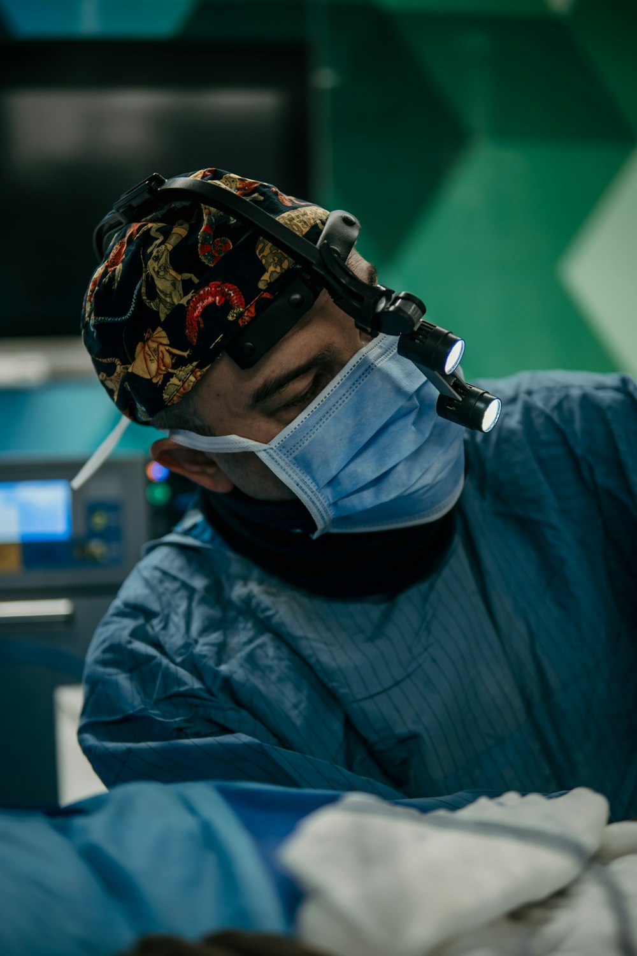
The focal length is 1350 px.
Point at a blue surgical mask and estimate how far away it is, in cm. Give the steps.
Pixel: (363, 447)
Opposite edges: (179, 443), (460, 443)
Size in the image = 460 - 179 = 281 px
Real size ≈ 17.3 cm
Depth = focal length * real size / size in the image = 1350 * 17.3 / 281 = 83.1 cm
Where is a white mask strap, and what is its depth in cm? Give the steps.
Pixel: (214, 441)
Opposite edges: (168, 437), (267, 447)
Size in the image = sqrt((267 - 168)^2 + (447 - 437)^2) = 100 px
Real size ≈ 6.2 cm
Depth = focal length * real size / size in the image = 1350 * 6.2 / 100 = 83.7 cm
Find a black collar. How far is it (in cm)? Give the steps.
Pixel: (327, 552)
Opposite edges: (208, 521), (434, 567)
Size in the image = sqrt((434 - 208)^2 + (567 - 521)^2) = 231 px
Real size ≈ 14.7 cm
Depth = focal length * real size / size in the image = 1350 * 14.7 / 231 = 85.9 cm
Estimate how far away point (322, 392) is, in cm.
82.2
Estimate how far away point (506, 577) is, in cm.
86.8
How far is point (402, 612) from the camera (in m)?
0.858
